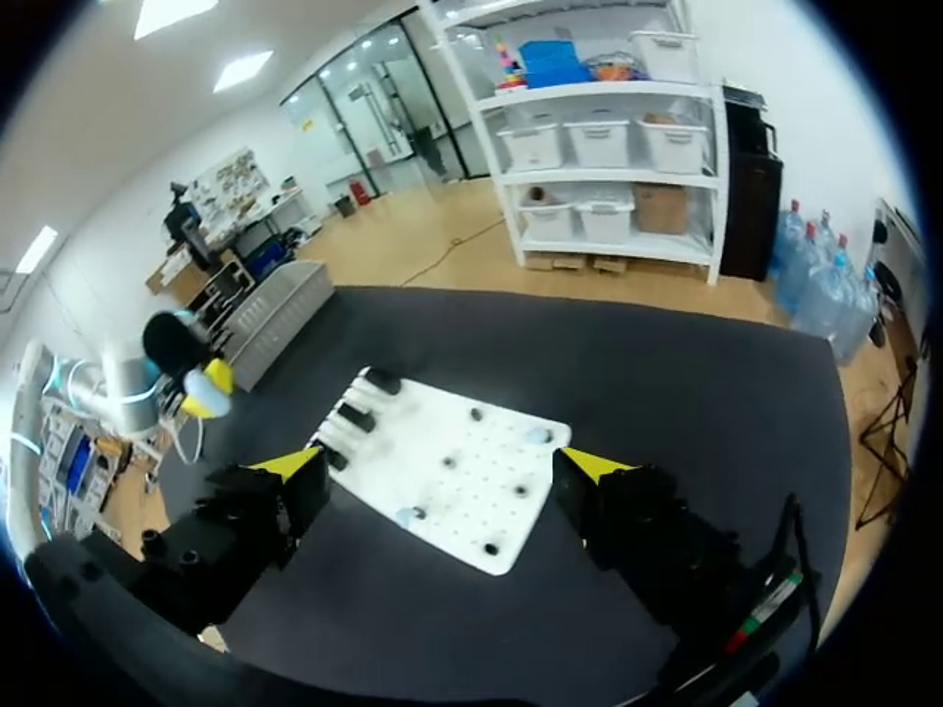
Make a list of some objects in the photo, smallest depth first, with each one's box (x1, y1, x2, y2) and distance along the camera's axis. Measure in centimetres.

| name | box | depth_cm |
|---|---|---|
| white pegboard | [311, 368, 570, 576] | 28.2 |
| grey plastic crate | [224, 261, 334, 390] | 54.1 |
| white storage bin | [564, 109, 631, 168] | 102.8 |
| brown cardboard box | [635, 184, 688, 234] | 121.8 |
| white storage bin | [498, 122, 563, 171] | 122.2 |
| white metal shelf | [522, 228, 713, 267] | 122.6 |
| white metal shelf | [495, 165, 721, 190] | 123.5 |
| white storage bin | [575, 184, 635, 245] | 128.4 |
| white storage bin | [519, 200, 575, 242] | 150.9 |

